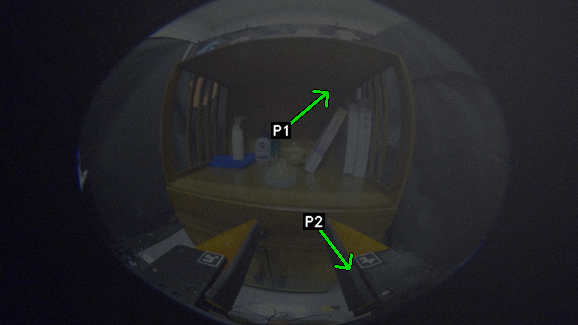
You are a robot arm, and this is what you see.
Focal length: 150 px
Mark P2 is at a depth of 2.5 in.
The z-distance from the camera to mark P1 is 19.6 in.
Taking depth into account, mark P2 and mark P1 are 23.8 in apart.
